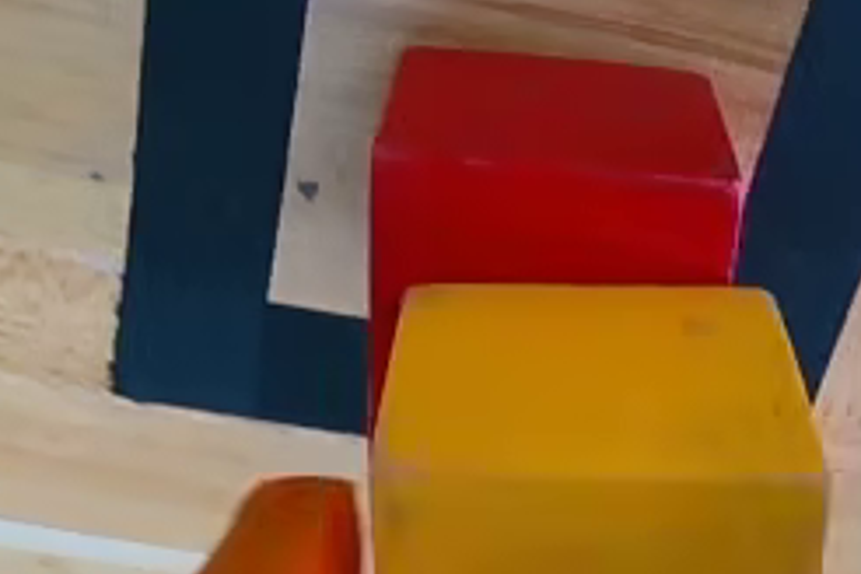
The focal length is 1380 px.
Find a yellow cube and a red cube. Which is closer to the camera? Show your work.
Yellow cube: at (593, 453), depth ≈ 12.0 cm
Red cube: at (523, 169), depth ≈ 14.2 cm
Compare the depths: 12.0 < 14.2
Answer: yellow cube
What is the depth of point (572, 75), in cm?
17.1
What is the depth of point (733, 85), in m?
0.18
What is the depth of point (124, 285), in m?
0.19
